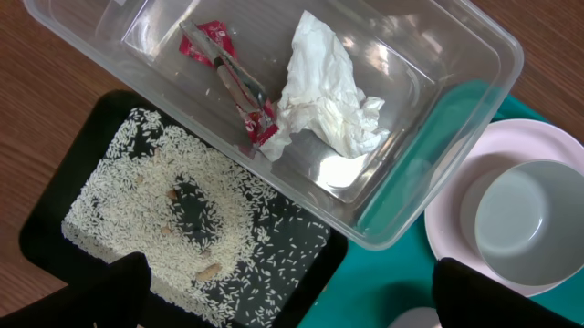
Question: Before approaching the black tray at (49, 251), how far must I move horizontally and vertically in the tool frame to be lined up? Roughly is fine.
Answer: left 26 cm / down 15 cm

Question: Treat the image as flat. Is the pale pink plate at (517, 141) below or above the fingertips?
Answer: above

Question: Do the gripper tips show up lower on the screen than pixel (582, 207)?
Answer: yes

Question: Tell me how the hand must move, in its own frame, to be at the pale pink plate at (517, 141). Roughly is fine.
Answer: right 24 cm / down 4 cm / forward 22 cm

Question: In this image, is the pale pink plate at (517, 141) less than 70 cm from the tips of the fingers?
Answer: yes

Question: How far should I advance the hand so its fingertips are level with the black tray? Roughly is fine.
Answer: 17 cm

